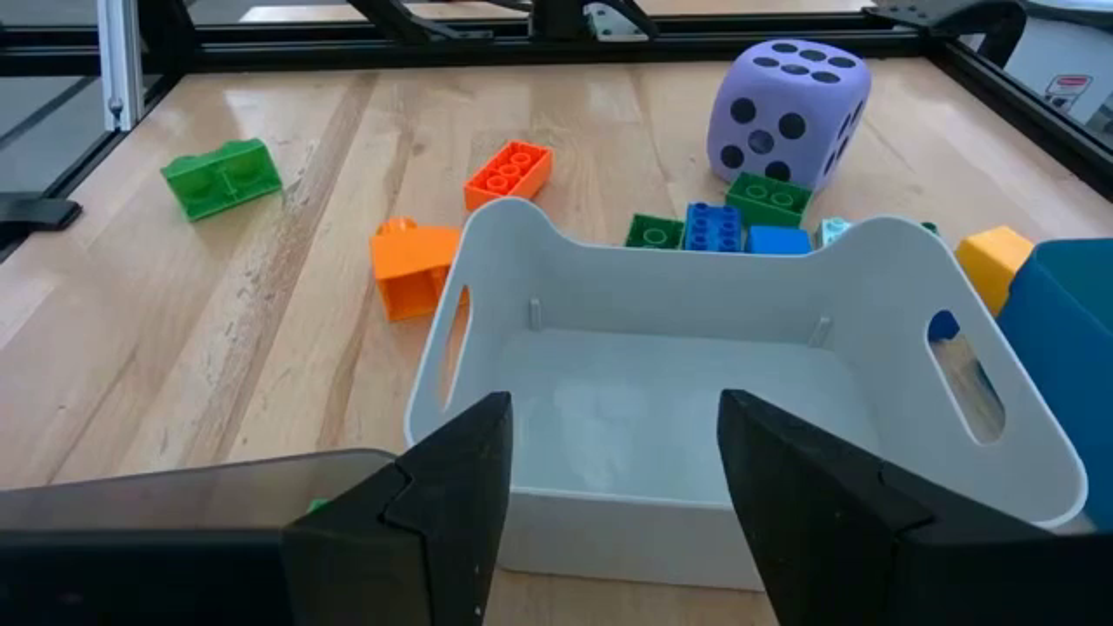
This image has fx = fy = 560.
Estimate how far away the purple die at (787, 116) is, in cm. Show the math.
Physical span ≈ 9.3 cm
Edge pixels: (776, 178), (801, 40)
Span in pixels = √((801 − 776)² + (178 − 40)²) = 140 px
Depth = focal length × physical span / span in pixels = 560 × 9.3 / 140 = 37.2 cm
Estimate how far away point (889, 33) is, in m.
0.550
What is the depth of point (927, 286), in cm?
22.5
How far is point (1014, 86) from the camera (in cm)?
46.9
